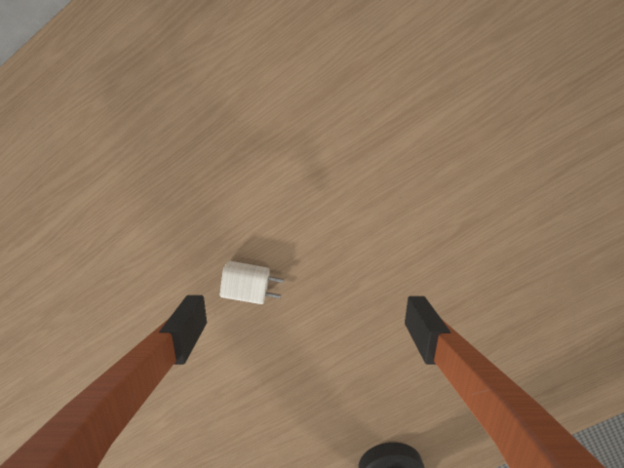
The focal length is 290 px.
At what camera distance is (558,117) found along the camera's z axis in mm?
271

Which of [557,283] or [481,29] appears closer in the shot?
[481,29]

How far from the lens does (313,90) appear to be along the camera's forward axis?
0.263 meters

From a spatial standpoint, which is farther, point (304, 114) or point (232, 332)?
point (232, 332)

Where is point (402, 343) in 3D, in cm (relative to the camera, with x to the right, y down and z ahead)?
(10.8, 13.1, 34.4)

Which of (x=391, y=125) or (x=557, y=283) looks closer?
(x=391, y=125)

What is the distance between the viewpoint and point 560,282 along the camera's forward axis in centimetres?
32.2

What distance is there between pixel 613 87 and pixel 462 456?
47.0 centimetres

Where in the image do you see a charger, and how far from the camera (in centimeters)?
(247,283), 29.3 centimeters

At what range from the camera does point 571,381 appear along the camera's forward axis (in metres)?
0.363

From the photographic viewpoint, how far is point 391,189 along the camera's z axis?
0.290m

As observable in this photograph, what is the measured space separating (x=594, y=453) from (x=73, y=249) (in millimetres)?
2295

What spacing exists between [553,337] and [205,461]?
47.9 cm

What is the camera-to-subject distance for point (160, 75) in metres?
0.258

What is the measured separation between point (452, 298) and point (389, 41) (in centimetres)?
27.0

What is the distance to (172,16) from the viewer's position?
9.65 inches

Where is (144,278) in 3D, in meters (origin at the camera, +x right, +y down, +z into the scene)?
(-0.184, 0.049, 0.317)

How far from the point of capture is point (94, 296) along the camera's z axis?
32.3cm
